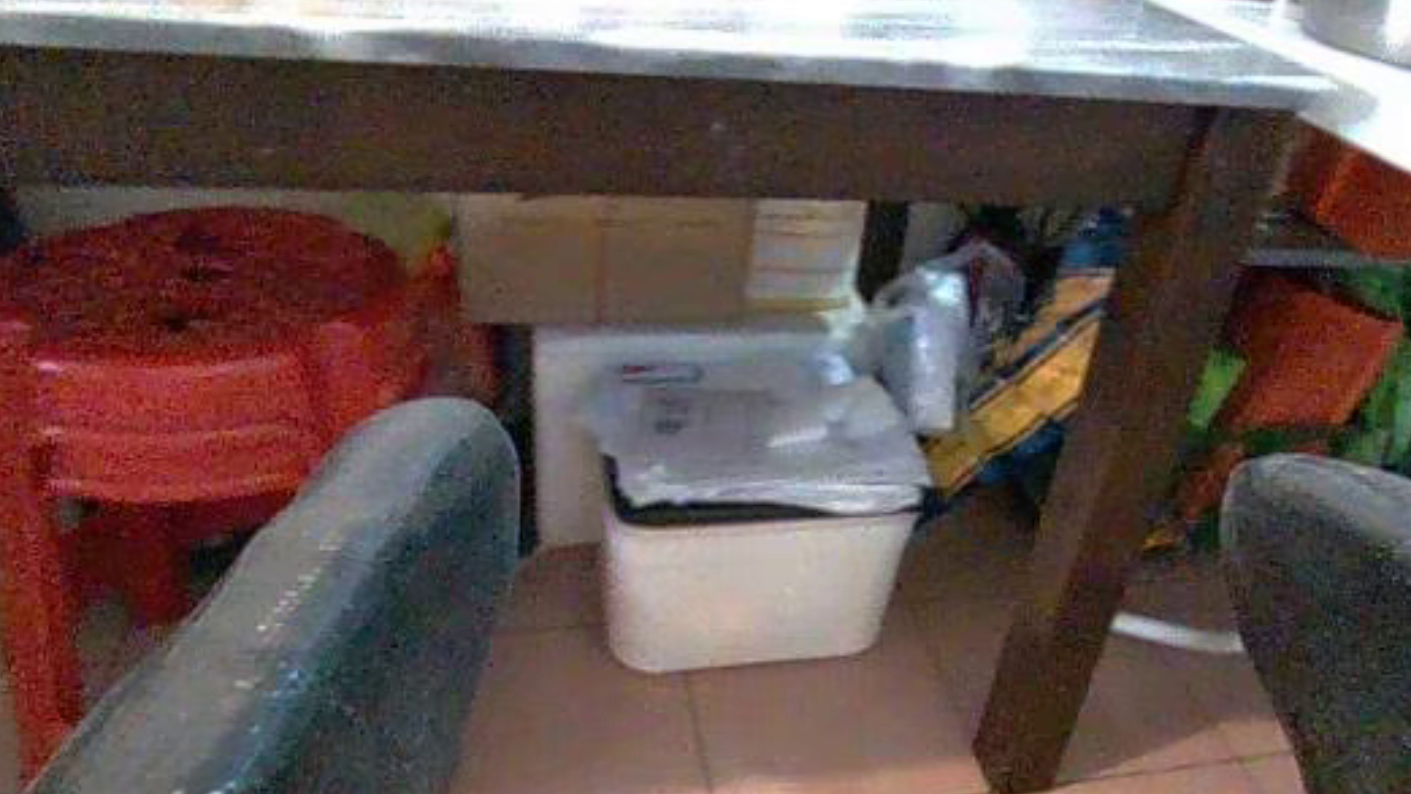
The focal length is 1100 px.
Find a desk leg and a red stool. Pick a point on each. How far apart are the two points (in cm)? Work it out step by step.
Desk leg: at (1184, 253), depth ~ 76.4 cm
Red stool: at (166, 367), depth ~ 74.7 cm
Gap across the image ~ 70.4 cm
Depth gap = 76.4 - 74.7 = 1.7 cm
Total distance = sqrt(gap across the image**2 + depth gap**2) = sqrt(70.4**2 + 1.7**2) = 70.4 cm
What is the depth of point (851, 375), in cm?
119.3
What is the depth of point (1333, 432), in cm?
126.0
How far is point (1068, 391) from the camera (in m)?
1.14
